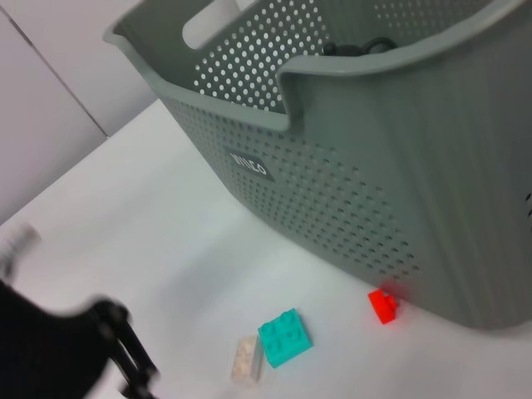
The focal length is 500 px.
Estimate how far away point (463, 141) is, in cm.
19.0
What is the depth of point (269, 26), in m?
0.509
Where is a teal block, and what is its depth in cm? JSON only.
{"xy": [284, 337], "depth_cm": 35.1}
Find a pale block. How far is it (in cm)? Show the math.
Location: (247, 360)
Edges: (244, 383), (253, 336)
Apparent size = √((253 − 244)² + (383 − 336)²) = 48 px
Physical size ≈ 3.4 cm
Distance from the camera = focal length × physical size ÷ apparent size = 500 × 3.4 ÷ 48 = 35.4 cm
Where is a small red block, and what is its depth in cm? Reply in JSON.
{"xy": [384, 305], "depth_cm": 32.7}
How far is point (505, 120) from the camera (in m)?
0.188
